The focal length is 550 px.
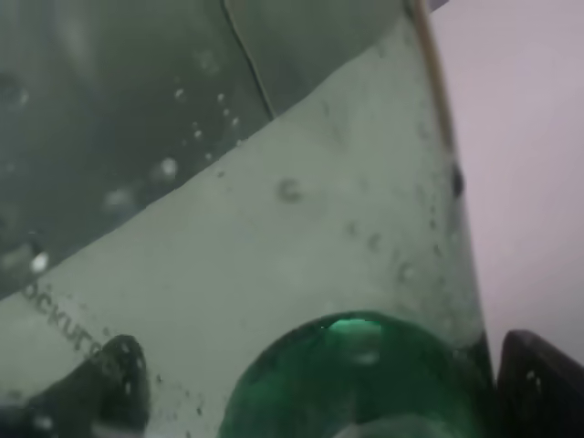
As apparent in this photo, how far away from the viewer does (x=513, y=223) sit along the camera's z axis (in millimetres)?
235

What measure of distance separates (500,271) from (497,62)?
0.551 ft

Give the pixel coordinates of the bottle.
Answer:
(319, 247)

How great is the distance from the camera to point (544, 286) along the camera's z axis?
207mm

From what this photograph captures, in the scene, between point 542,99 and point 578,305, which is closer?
point 578,305

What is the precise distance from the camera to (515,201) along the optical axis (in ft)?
0.803

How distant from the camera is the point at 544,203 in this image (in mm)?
238

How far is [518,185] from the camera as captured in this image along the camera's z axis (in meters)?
0.251

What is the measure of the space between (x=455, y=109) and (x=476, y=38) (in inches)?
3.19

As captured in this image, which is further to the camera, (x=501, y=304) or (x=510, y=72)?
(x=510, y=72)

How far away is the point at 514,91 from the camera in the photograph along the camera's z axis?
1.007ft

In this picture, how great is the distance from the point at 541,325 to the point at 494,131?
0.403 ft

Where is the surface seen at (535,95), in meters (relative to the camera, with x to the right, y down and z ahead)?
(0.130, -0.064, 0.297)

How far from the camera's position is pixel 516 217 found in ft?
0.778

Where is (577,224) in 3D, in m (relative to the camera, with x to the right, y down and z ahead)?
(0.114, 0.003, 0.223)

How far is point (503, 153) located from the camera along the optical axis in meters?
0.271

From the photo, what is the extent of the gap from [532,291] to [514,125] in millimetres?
110
